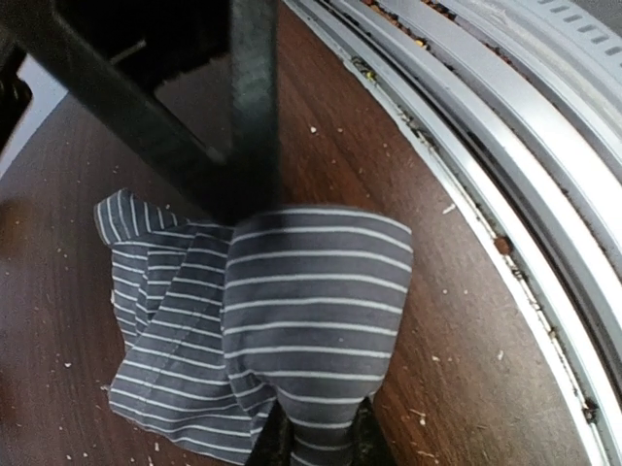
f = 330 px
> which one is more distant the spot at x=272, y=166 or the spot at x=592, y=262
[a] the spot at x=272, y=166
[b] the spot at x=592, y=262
b
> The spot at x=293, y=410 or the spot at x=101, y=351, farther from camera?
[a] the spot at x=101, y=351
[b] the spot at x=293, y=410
a
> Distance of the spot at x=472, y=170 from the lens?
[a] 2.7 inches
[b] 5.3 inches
b
